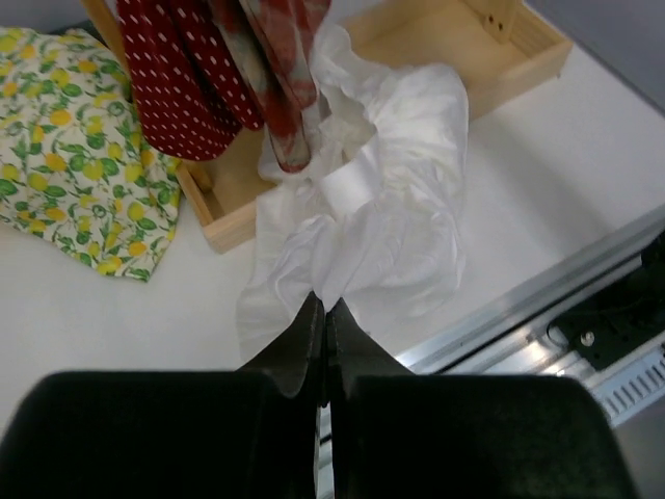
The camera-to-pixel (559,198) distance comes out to 52.7 cm.
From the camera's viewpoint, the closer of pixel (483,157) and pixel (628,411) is pixel (628,411).
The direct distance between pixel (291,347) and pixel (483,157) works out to 53.9 cm.
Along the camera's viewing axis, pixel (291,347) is 9.3 cm out.
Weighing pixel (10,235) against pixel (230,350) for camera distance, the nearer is pixel (230,350).
